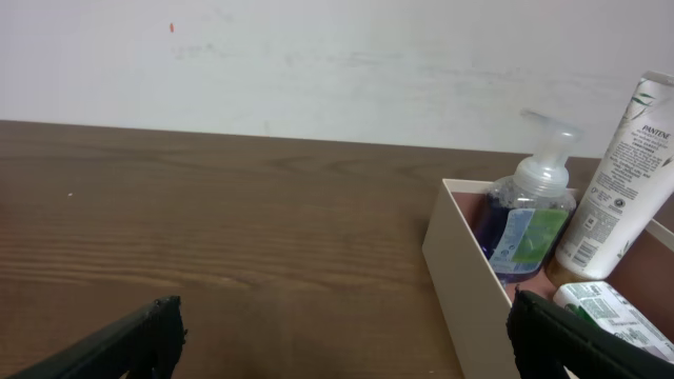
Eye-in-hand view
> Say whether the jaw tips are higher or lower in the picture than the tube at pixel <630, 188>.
In the picture, the jaw tips appear lower than the tube at pixel <630, 188>.
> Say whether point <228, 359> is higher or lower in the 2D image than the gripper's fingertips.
In the 2D image, point <228, 359> appears lower than the gripper's fingertips.
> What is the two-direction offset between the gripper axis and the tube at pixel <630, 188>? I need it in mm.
Shift 243 mm to the right and 51 mm down.
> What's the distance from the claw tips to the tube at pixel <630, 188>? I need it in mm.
About 309 mm straight-line.
